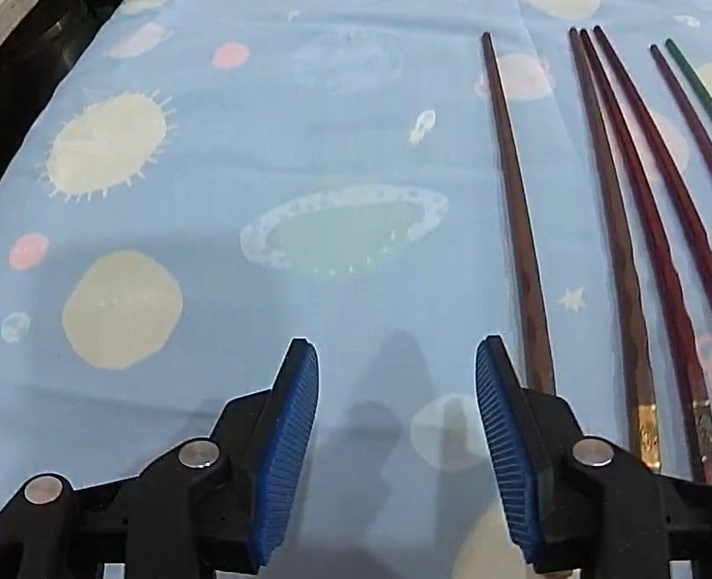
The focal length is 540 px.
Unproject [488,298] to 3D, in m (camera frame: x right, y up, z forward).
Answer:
(0.043, -0.003, 0.173)

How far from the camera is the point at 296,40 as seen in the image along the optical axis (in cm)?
25.4

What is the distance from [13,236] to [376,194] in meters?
0.159

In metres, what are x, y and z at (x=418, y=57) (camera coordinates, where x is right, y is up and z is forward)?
(0.029, 0.111, 0.241)

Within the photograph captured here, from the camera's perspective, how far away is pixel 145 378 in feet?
0.546

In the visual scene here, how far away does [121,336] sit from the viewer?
0.175m

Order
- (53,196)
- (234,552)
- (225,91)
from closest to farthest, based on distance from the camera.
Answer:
(234,552)
(53,196)
(225,91)

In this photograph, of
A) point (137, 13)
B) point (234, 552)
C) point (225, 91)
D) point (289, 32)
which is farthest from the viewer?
point (137, 13)

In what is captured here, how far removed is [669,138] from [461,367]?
14.4 cm

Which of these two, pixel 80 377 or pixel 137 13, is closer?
pixel 80 377

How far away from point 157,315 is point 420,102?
140 mm

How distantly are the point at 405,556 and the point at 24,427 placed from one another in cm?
13.1

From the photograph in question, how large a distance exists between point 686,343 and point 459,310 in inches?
3.06

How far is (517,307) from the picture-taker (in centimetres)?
17.0

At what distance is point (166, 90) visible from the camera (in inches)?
9.51

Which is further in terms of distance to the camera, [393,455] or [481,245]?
[481,245]

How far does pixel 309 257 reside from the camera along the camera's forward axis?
0.186 meters

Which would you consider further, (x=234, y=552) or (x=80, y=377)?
(x=80, y=377)

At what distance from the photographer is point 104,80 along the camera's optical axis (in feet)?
0.826

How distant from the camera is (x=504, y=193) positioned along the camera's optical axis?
19.5 cm

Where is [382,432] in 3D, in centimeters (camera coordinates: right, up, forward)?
(0.7, -4.2, 15.4)

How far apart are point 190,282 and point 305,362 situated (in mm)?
85

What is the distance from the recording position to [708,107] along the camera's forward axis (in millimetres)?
209
